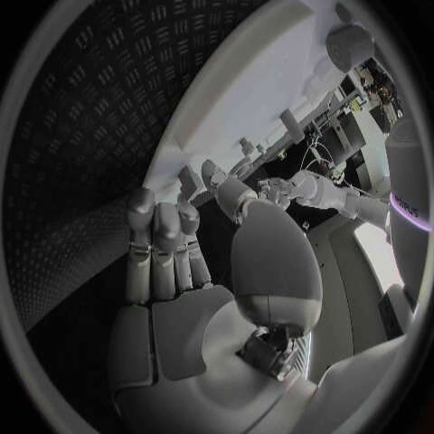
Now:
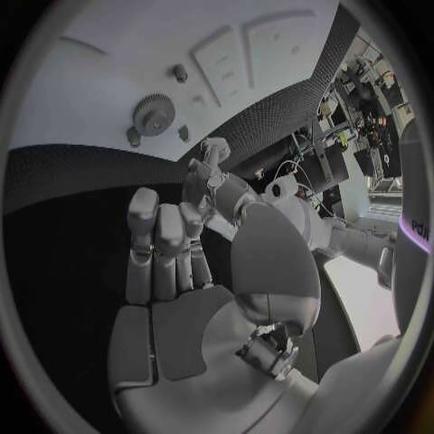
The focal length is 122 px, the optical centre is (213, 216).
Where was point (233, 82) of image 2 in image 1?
[278, 137]
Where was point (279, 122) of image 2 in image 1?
[300, 127]
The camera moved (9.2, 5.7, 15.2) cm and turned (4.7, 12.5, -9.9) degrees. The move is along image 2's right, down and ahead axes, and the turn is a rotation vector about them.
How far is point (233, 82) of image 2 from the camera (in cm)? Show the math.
Same point in image 1: (278, 137)
Lens distortion: too large to triangulate
Depth by eye ≈ 14.4 cm
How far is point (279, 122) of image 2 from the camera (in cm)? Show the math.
Same point in image 1: (300, 127)
Lens distortion: too large to triangulate
Depth by eye ≈ 35.5 cm
